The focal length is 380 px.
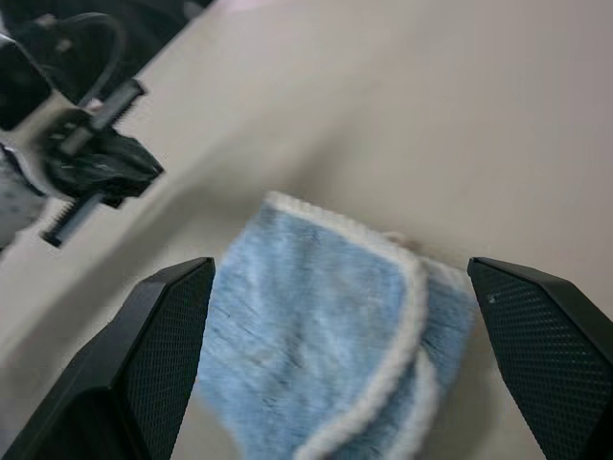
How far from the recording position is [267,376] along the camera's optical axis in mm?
174

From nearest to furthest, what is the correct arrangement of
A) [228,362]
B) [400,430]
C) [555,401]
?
[555,401] → [400,430] → [228,362]

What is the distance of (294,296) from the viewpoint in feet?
0.640

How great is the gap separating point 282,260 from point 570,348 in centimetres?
15.7

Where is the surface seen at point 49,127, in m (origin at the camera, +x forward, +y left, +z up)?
(0.239, 0.160, 0.065)

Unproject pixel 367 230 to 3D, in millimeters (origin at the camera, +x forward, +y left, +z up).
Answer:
(187, -33, 0)

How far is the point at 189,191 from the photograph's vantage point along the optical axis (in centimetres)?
34.5

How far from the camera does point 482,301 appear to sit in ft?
0.314

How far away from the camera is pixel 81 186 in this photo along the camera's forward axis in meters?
0.250

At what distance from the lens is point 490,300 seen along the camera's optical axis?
0.091 m

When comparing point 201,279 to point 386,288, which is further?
point 386,288

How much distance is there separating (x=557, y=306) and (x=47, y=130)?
28.0cm

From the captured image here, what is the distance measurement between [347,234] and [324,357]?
0.062 metres

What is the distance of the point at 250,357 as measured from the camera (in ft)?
0.610

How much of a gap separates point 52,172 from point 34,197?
76 mm

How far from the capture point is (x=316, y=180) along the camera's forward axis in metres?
0.269

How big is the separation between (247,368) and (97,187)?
0.529 feet

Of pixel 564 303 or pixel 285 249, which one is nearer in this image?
pixel 564 303

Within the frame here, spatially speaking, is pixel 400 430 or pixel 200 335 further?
pixel 400 430

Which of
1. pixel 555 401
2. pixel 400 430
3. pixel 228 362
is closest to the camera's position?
pixel 555 401

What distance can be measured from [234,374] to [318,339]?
4.7 cm

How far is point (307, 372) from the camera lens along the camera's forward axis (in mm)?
167

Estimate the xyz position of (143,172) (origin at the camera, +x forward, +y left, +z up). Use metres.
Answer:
(0.242, 0.101, 0.037)
